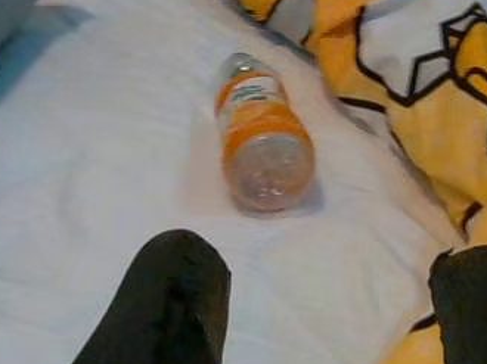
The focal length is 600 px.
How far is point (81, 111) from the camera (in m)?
0.455
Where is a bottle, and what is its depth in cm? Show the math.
Location: (261, 146)
Endpoints: (221, 137), (304, 127)
Span in the image = sqrt((304 - 221)^2 + (137 - 127)^2) = 84 px
Physical span ≈ 5.3 cm
Depth = focal length * physical span / span in the image = 600 * 5.3 / 84 = 37.9 cm
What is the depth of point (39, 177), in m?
0.399
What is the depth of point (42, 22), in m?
0.552
